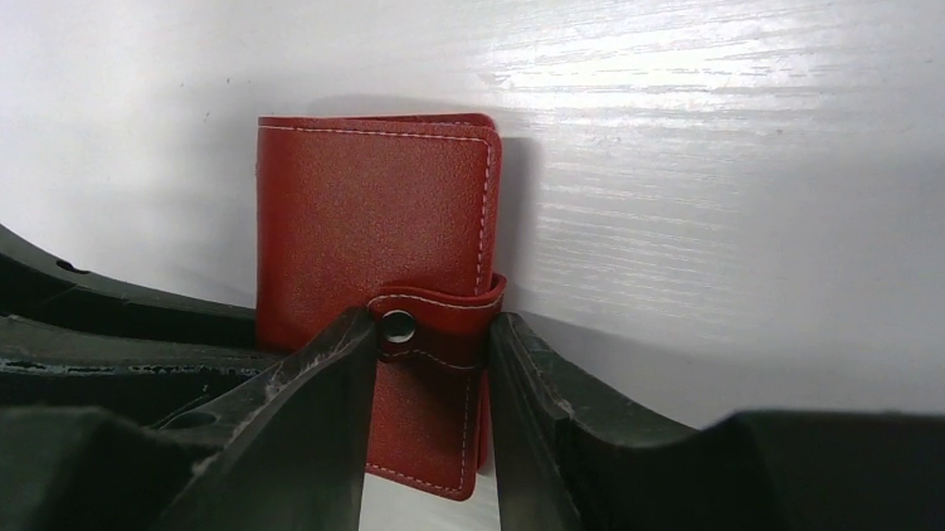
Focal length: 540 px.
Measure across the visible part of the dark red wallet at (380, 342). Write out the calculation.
True span ~ 10.5 cm
Edges: (380, 117), (380, 475)
Span in pixels = 475 - 117 = 358 px
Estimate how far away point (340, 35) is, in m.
0.17
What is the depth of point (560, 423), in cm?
7.3
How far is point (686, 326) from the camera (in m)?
0.13
